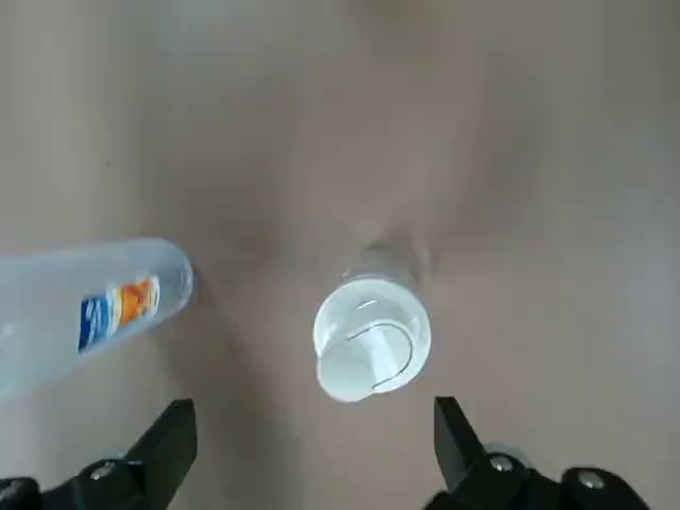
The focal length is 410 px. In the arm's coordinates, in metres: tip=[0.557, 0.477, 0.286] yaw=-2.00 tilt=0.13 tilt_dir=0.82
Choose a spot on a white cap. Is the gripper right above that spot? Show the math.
White cap: at (372, 324)
Spot straight below the gripper: (327, 381)
Offset right in the picture ≈ 0.020 m
Offset up in the picture ≈ 0.024 m
Picture right, in the arm's axes = (cos(yaw), sin(yaw)) = (cos(-2.00), sin(-2.00)) = (-0.416, -0.909)
Picture up, in the arm's axes = (-sin(yaw), cos(yaw)) = (0.909, -0.416)
Move = offset right · picture right + offset up · picture up = 0.020 · (-0.416, -0.909) + 0.024 · (0.909, -0.416) = (0.013, -0.028) m
Target = tip + move = (0.557, 0.477) + (0.013, -0.028) = (0.570, 0.449) m
Length of the move = √(0.013² + (-0.028)²) = 0.031 m
Lined up (within 0.02 m)? 0.031 ≥ 0.02, so no
